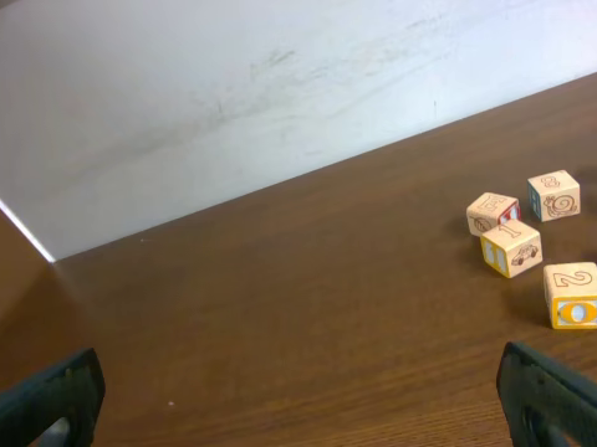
- Measure the gap from the fingertips to the pale block at pixel (577, 296). Report lengths in cm. Tell me briefly.
- From the fingertips, the distance to the pale block at pixel (577, 296) comes to 22 cm.
